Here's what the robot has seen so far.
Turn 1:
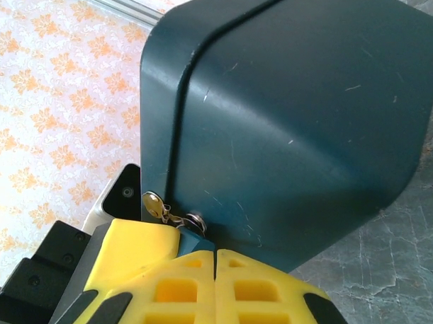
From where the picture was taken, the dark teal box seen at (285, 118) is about 6.7 cm away.
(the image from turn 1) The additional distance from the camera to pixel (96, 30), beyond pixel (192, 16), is 60.0 cm.
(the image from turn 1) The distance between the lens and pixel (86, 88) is 67.1 cm.
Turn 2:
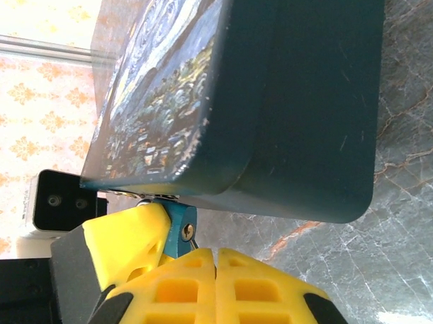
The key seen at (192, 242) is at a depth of 13.4 cm.
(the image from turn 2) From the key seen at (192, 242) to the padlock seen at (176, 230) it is 1.3 cm.
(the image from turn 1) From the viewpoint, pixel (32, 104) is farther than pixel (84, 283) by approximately 51.9 cm.
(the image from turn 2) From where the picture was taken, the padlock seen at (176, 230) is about 12.7 cm away.
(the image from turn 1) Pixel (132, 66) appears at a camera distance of 70.8 cm.
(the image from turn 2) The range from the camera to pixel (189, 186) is 6.3 cm.
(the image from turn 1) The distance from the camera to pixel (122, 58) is 70.0 cm.
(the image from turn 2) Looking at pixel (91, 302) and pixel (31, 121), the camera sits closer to pixel (91, 302).
